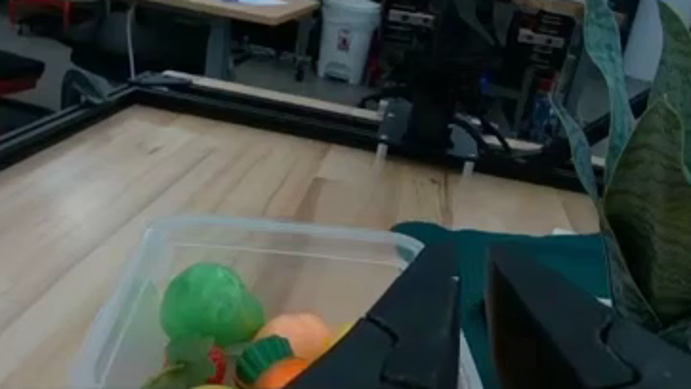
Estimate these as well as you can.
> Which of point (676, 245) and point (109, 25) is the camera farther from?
point (109, 25)
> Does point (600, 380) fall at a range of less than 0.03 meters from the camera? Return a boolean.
false
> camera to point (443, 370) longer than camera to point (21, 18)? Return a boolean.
false
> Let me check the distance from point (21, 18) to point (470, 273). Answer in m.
4.246 meters
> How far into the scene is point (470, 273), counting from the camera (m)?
0.511 meters
